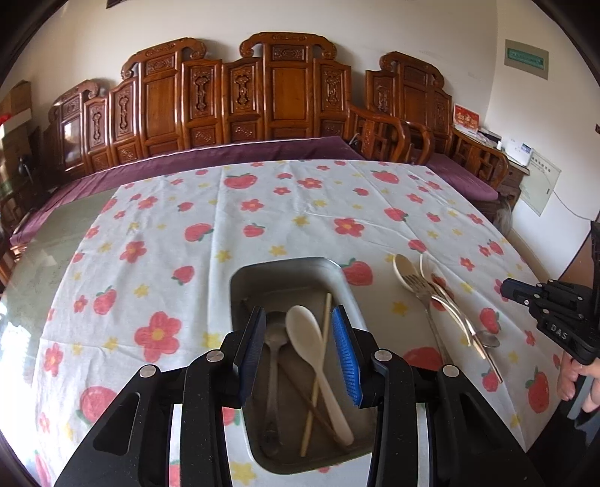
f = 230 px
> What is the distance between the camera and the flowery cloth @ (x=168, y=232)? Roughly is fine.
37 cm
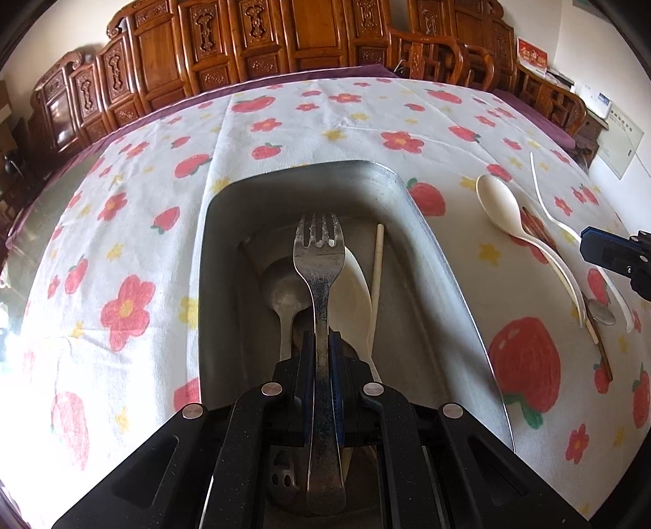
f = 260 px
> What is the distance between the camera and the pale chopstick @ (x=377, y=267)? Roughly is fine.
18 cm
